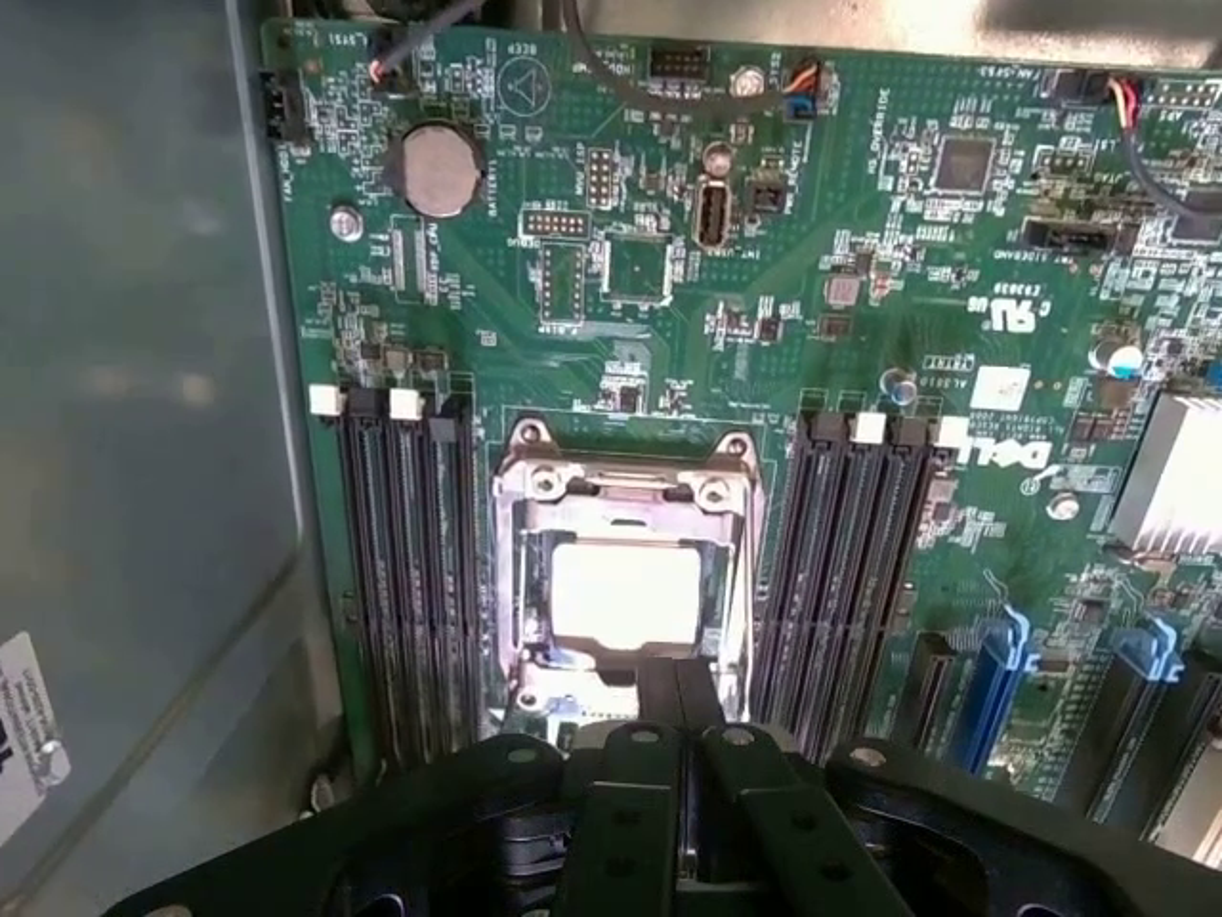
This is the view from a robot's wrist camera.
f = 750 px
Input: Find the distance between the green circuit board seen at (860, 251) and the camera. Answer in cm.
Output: 18.0
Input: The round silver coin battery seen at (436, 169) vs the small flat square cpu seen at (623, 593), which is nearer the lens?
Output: round silver coin battery
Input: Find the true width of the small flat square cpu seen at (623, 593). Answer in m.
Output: 0.043
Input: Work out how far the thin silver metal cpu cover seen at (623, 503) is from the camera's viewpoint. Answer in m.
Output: 0.205
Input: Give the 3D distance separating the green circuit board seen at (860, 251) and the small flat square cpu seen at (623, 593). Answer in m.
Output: 0.110
